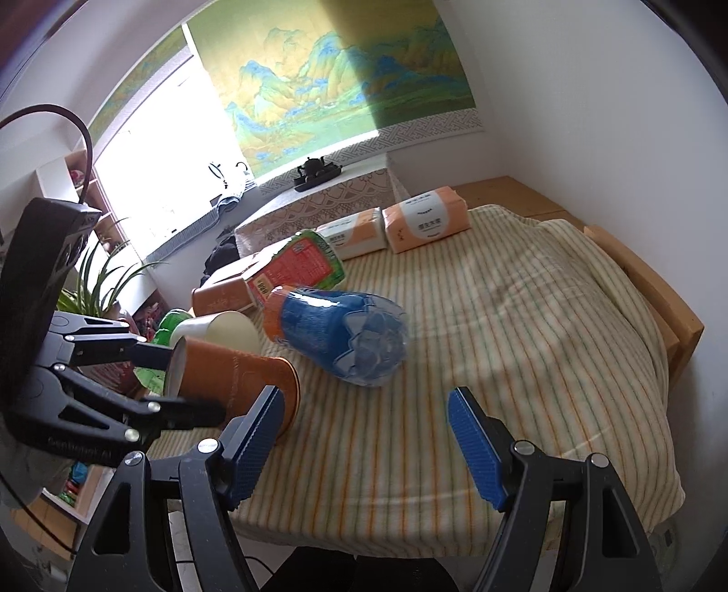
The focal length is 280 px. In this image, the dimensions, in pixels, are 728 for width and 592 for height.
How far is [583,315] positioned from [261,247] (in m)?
1.22

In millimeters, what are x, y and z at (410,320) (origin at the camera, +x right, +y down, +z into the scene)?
(42, 4, 261)

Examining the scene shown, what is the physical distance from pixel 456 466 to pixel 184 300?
282.6 centimetres

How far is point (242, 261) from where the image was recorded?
1.572ft

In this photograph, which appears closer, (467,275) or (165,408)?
(165,408)

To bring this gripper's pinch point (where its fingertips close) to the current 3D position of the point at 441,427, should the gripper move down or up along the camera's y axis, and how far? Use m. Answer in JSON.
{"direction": "down", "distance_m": 0.035}

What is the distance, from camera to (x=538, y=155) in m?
0.97

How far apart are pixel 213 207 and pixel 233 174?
1.900 ft

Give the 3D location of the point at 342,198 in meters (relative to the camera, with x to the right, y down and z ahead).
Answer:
(-0.087, -0.449, 1.010)

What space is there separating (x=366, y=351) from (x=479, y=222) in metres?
0.27

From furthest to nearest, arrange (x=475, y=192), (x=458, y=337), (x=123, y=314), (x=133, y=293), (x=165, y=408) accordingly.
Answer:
(x=133, y=293)
(x=475, y=192)
(x=123, y=314)
(x=458, y=337)
(x=165, y=408)

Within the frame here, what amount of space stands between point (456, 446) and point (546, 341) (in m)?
0.10

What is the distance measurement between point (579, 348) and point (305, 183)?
1.27 meters

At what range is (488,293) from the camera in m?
0.24

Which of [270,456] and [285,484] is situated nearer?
[285,484]

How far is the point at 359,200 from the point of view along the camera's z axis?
1.01m

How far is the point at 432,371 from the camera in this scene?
20.4 centimetres

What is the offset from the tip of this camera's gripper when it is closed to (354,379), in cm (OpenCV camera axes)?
(-0.9, 0.7, 5.9)

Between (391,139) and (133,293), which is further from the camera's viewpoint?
(133,293)

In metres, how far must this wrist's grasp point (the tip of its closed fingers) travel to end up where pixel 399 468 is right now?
0.07

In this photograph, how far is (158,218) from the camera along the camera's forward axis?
222.5 cm

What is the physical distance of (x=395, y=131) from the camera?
1.39m

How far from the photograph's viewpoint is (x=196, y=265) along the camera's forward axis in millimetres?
2048

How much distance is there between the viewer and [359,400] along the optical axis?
20.8 centimetres

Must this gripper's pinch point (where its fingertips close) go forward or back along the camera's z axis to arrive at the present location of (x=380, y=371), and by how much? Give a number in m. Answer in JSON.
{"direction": "forward", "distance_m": 0.064}

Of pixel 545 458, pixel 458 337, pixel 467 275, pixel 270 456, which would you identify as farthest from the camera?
pixel 467 275

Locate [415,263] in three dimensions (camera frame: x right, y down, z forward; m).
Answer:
(0.062, -0.065, 0.339)
